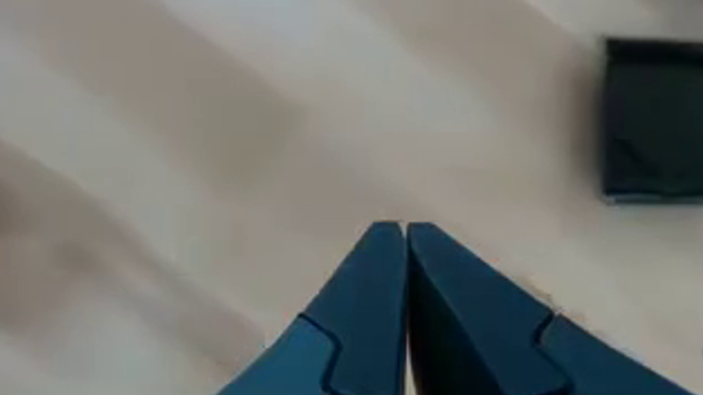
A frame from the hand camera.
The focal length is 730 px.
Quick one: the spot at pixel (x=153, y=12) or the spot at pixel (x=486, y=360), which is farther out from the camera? The more distant is the spot at pixel (x=153, y=12).
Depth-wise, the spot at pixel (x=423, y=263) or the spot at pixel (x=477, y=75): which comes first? The spot at pixel (x=423, y=263) is nearer the lens.
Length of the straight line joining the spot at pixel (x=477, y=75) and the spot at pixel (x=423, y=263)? About 200 mm apart.
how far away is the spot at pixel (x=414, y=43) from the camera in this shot Depth: 276 mm.
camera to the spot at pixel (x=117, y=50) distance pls Approximately 268 mm.
